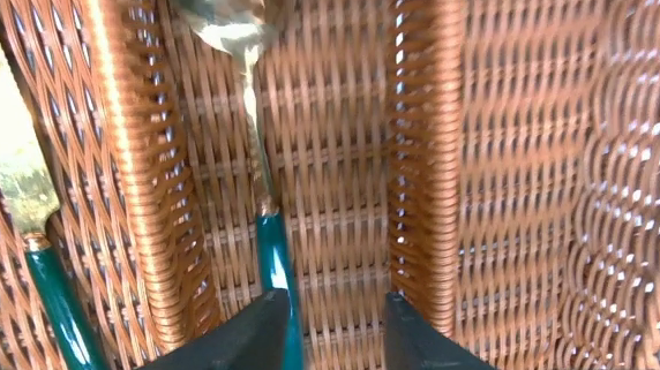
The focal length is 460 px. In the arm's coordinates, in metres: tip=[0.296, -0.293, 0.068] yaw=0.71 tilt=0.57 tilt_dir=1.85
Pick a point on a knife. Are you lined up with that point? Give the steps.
Knife: at (9, 144)
Going straight down, the gripper lands at: (307, 250)
Gap right in the picture ≈ -0.099 m
Gap up in the picture ≈ 0.048 m
Picture right, in the arm's axes = (cos(yaw), sin(yaw)) = (cos(0.71), sin(0.71)) = (0.758, 0.652)
Picture up, in the arm's axes = (-sin(yaw), cos(yaw)) = (-0.652, 0.758)
Move = gap right × picture right + gap up × picture up = -0.099 × (0.758, 0.652) + 0.048 × (-0.652, 0.758) = (-0.106, -0.028) m
Goal = tip + move = (0.296, -0.293) + (-0.106, -0.028) = (0.190, -0.321) m
Length of the move = √((-0.106)² + (-0.028)²) = 0.110 m
Lined up (within 0.02 m)? 0.110 ≥ 0.02, so no
